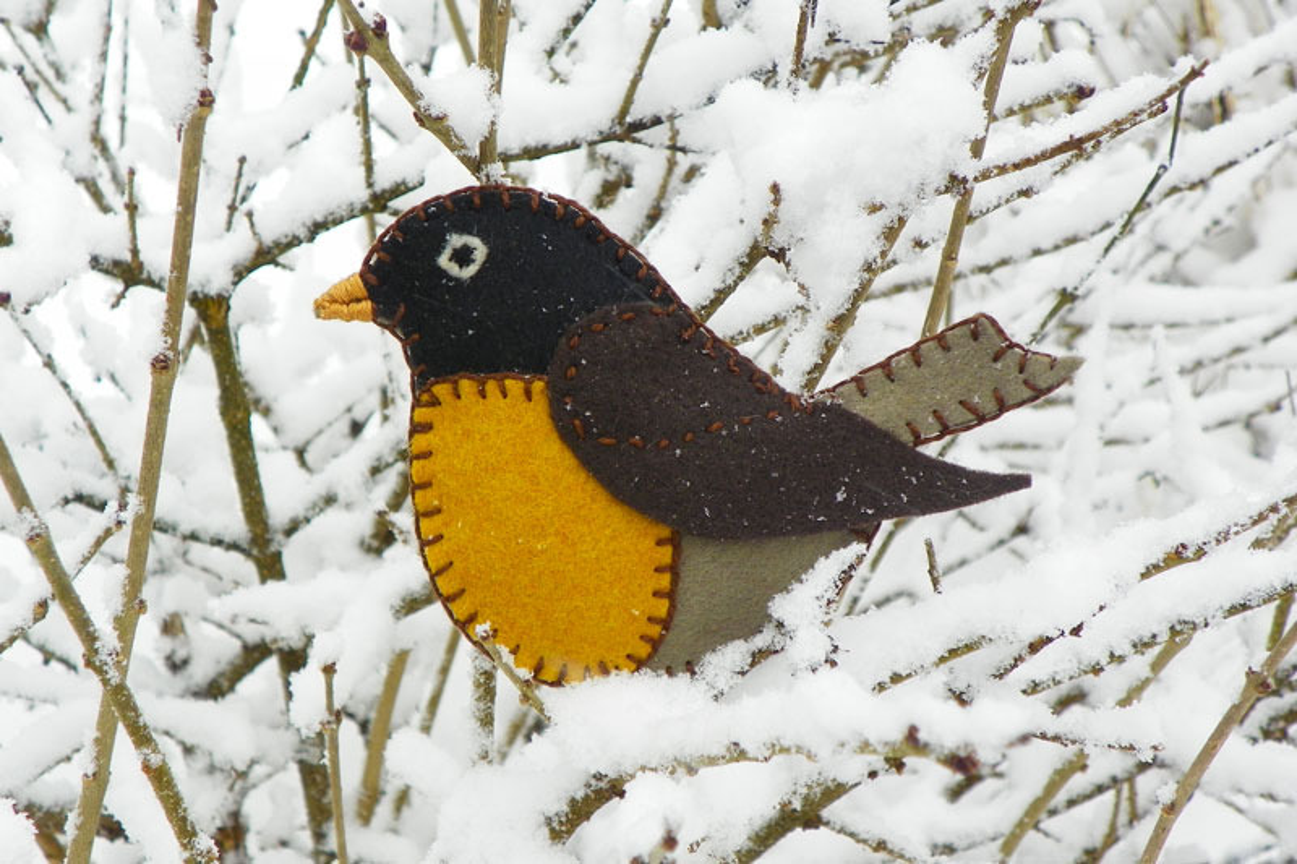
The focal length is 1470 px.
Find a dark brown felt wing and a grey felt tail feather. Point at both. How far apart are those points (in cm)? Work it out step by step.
Dark brown felt wing: at (733, 436), depth: about 24.4 cm
Grey felt tail feather: at (952, 383), depth: about 24.8 cm
Gap across the image: about 3.8 cm
Depth gap = 24.8 - 24.4 = 0.4 cm
Distance = sqrt(gap across the image^2 + depth gap^2) = sqrt(3.8^2 + 0.4^2) = 3.8 cm
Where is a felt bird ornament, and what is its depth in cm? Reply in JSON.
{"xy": [639, 440], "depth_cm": 24.4}
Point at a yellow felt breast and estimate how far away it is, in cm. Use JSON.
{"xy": [534, 535], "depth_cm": 24.8}
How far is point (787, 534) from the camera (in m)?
0.246
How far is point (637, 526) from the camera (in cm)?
24.9
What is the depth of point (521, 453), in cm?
24.7
